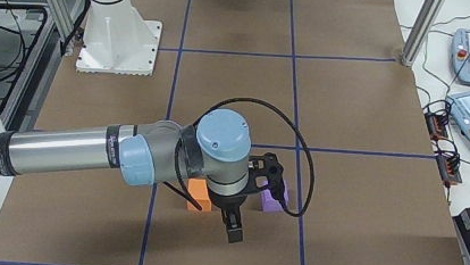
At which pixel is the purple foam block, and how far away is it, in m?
(271, 206), 1.100 m
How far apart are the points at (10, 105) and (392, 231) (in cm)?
203.4
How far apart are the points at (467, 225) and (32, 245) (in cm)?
116.0
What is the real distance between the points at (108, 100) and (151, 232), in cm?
48.8
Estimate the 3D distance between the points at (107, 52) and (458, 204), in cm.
121.0
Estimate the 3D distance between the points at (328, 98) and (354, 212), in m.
0.407
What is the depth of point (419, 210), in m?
1.114
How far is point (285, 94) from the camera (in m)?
1.357
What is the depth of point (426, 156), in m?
1.216
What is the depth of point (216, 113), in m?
0.609
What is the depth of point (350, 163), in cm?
120.2
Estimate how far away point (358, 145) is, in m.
1.242
